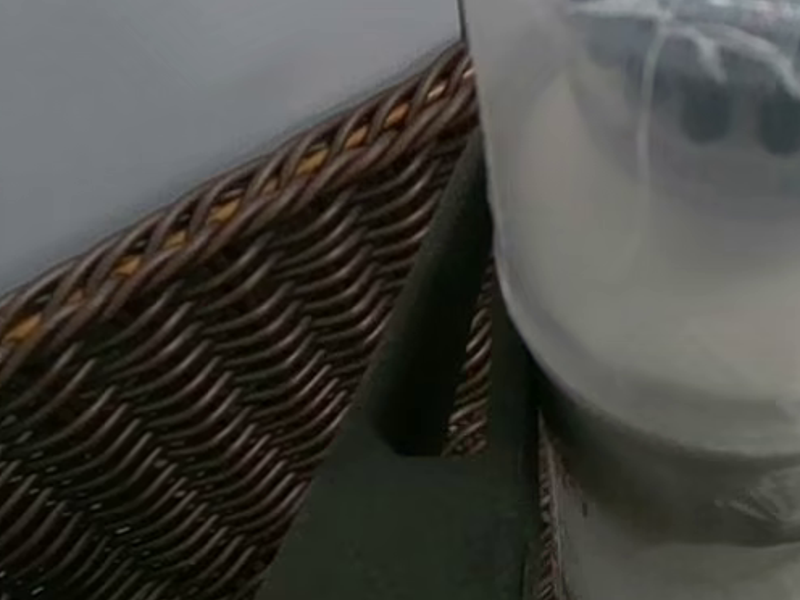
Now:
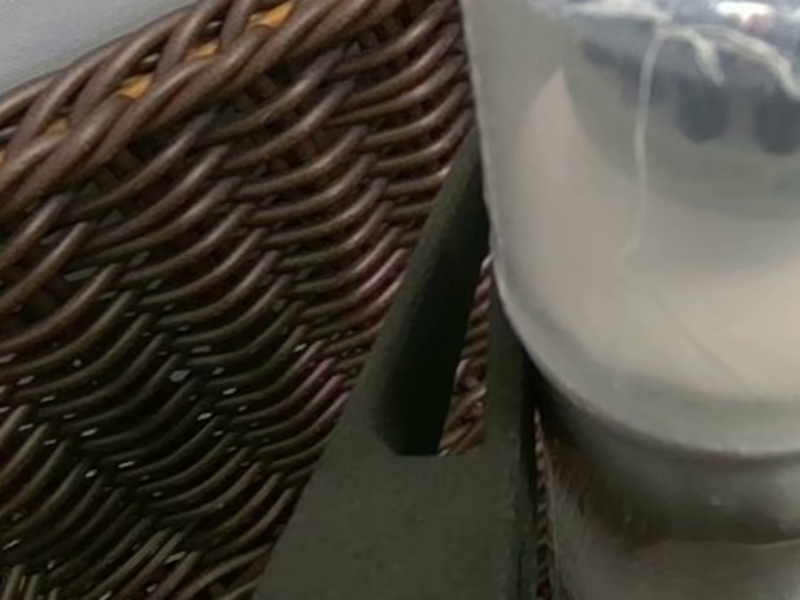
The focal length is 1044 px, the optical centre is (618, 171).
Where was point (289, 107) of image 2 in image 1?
[238, 272]
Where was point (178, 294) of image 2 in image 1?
[159, 405]
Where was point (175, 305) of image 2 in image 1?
[157, 413]
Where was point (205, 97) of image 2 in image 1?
[178, 270]
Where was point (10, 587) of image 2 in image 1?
out of view
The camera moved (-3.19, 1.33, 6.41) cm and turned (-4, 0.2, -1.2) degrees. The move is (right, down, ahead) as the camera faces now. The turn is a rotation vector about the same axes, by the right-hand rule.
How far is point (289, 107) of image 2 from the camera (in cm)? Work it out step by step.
Same point in image 1: (238, 272)
Lens distortion: small
Corrected for the turn = (238, 272) rotated by (4, -0.2, 1.2) degrees = (234, 191)
Parallax in y = 191 - 107 = 84 px
Pixels from centre = 191 - 171 = 20 px
Depth = (focal length * move down - pixels from centre * move ahead) / parallax = (1044 * 1.33 - 20 * 6.41) / 84 = (1388.52 - 128.2) / 84 = 1260.32 / 84 = 15.0 cm
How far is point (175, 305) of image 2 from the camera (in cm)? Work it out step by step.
Same point in image 1: (157, 413)
Lens distortion: small
Corrected for the turn = (157, 413) rotated by (4, -0.2, 1.2) degrees = (155, 328)
Parallax in y = 328 - 305 = 23 px
Pixels from centre = 328 - 171 = 157 px
Depth = (focal length * move down - pixels from centre * move ahead) / parallax = (1044 * 1.33 - 157 * 6.41) / 23 = (1388.52 - 1006.37) / 23 = 382.15 / 23 = 16.6 cm
